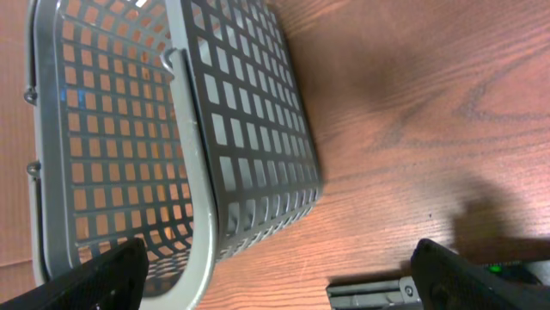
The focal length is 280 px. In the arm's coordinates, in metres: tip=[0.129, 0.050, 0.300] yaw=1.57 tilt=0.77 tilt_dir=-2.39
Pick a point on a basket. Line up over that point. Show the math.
Basket: at (176, 166)
Going straight down, the gripper lands at: (409, 198)
Error right in the picture ≈ -0.355 m
Error up in the picture ≈ 0.042 m
Picture right, in the arm's axes = (cos(yaw), sin(yaw)) = (cos(1.57), sin(1.57)) = (0.001, 1.000)
Picture up, in the arm's axes = (-sin(yaw), cos(yaw)) = (-1.000, 0.001)
Move = error right × picture right + error up × picture up = -0.355 × (0.001, 1.000) + 0.042 × (-1.000, 0.001) = (-0.042, -0.355) m
Target = tip + move = (0.129, 0.050) + (-0.042, -0.355) = (0.087, -0.305) m
Length of the move = √((-0.042)² + (-0.355)²) = 0.357 m
Lined up before the move (within 0.02 m)? 0.357 ≥ 0.02, so no
